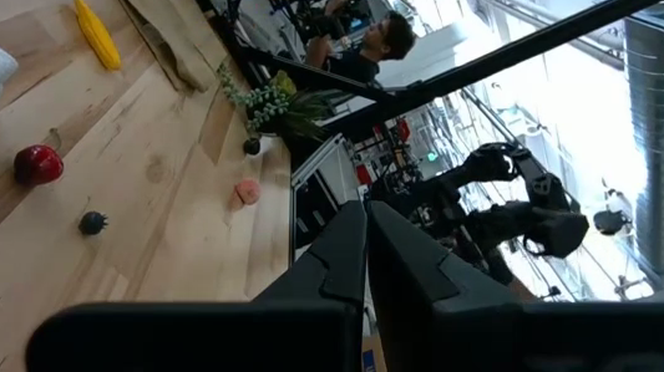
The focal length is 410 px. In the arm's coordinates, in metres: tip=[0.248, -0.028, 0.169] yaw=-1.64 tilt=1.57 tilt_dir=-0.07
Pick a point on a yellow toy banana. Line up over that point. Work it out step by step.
Yellow toy banana: pixel (90, 23)
Spot straight below the gripper: below the image
Gap right in the image ≈ -0.132 m
Gap up in the image ≈ 0.264 m
Image right, in the arm's axes = (cos(yaw), sin(yaw)) = (cos(-1.64), sin(-1.64)) = (-0.069, -0.998)
Image up, in the arm's axes = (-sin(yaw), cos(yaw)) = (0.998, -0.069)
Move = gap right × image right + gap up × image up = -0.132 × (-0.069, -0.998) + 0.264 × (0.998, -0.069) = (0.273, 0.114) m
New position = tip + move = (0.248, -0.028) + (0.273, 0.114) = (0.521, 0.086) m
Length of the move = √(0.273² + 0.114²) = 0.296 m
Lined up before moving (within 0.02 m)? 0.296 ≥ 0.02, so no
